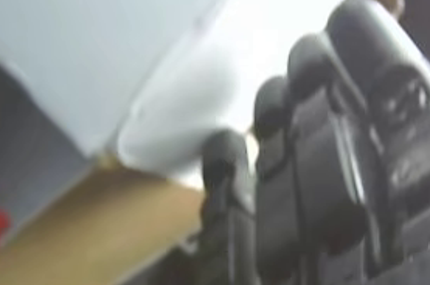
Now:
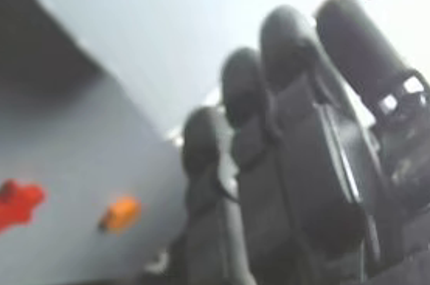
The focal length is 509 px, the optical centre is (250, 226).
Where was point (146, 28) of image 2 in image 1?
[56, 10]
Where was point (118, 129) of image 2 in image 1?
hidden
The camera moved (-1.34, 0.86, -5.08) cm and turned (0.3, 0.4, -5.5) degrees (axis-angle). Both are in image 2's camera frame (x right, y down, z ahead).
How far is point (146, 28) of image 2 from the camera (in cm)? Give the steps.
Same point in image 1: (56, 10)
Lens distortion: small
Without the rotation = (56, 10) rotated by (-0.3, -0.4, 5.5) degrees = (74, -5)
Shift in x = 74 - 146 = -72 px
Pixels from centre = 74 - 250 = -176 px
Depth = (focal length * move right - pixels from centre * move ahead) / shift = (509 * (-1.34) - (-176) * (-5.08)) / (-72) = (-682.06 - 894.08) / (-72) = -1576.14 / (-72) = 21.9 cm
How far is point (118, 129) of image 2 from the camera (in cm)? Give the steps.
Same point in image 1: hidden, so can't triangulate
Depth by eye ~ 50.3 cm
